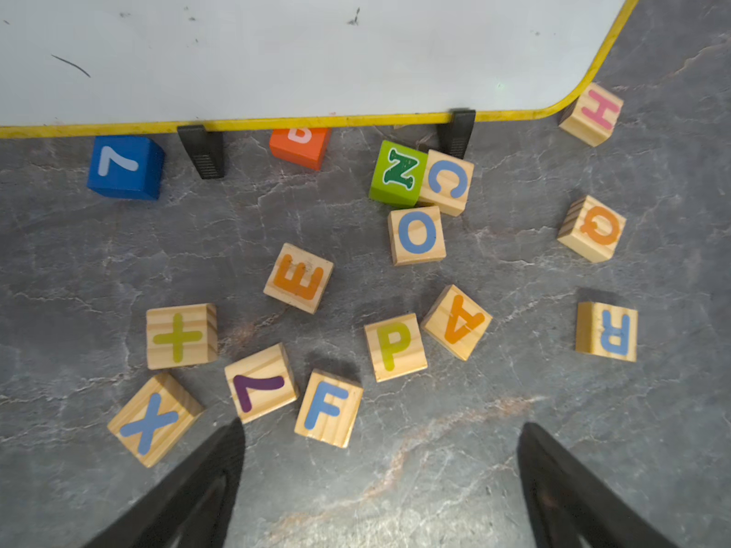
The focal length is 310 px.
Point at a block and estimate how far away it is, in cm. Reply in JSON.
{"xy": [160, 412], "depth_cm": 15.6}
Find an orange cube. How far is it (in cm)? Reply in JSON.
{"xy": [298, 146], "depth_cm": 18.3}
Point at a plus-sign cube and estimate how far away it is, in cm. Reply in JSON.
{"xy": [182, 328], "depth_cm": 16.2}
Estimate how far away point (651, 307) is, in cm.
20.9
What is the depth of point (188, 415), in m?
0.158
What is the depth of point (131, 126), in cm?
16.9
